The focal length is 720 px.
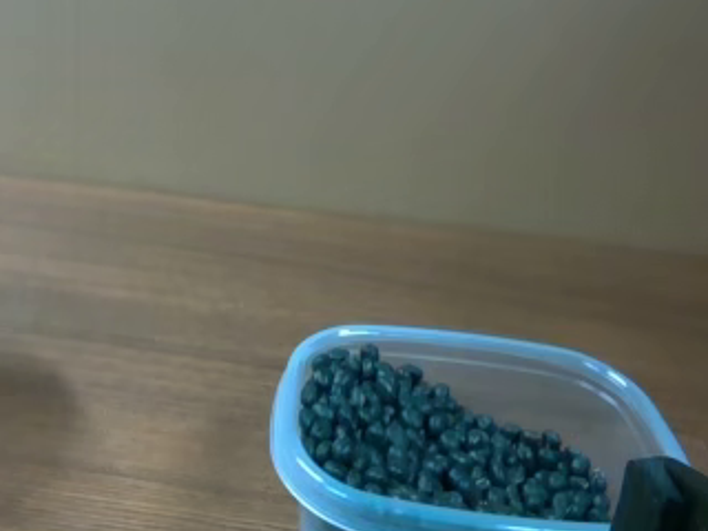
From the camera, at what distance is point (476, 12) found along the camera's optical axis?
22.20 inches

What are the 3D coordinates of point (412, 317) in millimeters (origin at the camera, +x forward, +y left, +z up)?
(500, -39, -35)

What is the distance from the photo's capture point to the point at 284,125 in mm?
603

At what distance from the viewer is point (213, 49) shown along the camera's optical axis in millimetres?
572

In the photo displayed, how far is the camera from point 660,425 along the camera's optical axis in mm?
309

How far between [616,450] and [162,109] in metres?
0.438

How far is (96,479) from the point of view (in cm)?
33.2

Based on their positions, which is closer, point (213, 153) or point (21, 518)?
point (21, 518)

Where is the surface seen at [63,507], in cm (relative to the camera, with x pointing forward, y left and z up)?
(31.6, 13.1, -10.8)

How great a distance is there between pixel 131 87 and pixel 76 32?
62 mm

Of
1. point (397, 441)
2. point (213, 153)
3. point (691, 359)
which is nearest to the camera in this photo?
point (397, 441)

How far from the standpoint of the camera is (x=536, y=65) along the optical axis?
1.915 feet

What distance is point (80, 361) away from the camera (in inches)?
15.94

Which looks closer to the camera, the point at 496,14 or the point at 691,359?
the point at 691,359

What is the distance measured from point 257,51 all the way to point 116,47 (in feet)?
0.388

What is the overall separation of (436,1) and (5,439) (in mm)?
434

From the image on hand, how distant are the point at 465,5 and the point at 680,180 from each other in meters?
0.240

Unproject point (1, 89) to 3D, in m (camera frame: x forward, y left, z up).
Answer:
(0.583, 0.303, 0.151)

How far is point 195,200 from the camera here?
620 millimetres

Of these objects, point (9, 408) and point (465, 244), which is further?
point (465, 244)

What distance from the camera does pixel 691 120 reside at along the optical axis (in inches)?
23.94

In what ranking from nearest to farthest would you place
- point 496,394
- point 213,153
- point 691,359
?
point 496,394 < point 691,359 < point 213,153

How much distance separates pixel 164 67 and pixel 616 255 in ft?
1.360
